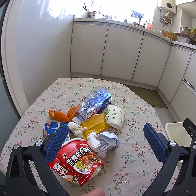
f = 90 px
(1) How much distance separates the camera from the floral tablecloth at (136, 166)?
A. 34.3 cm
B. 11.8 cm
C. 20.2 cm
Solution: C. 20.2 cm
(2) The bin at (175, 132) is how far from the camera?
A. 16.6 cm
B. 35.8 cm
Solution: B. 35.8 cm
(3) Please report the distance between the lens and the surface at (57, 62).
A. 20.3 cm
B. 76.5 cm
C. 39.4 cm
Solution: B. 76.5 cm
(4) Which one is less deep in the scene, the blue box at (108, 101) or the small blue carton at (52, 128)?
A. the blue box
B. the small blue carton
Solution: B. the small blue carton
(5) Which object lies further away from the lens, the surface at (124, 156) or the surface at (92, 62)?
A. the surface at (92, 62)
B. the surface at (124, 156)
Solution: A. the surface at (92, 62)
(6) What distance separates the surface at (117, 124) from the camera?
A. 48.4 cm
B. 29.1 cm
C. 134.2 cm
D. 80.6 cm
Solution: B. 29.1 cm
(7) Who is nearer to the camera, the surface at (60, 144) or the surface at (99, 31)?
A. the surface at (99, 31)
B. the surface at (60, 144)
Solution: B. the surface at (60, 144)
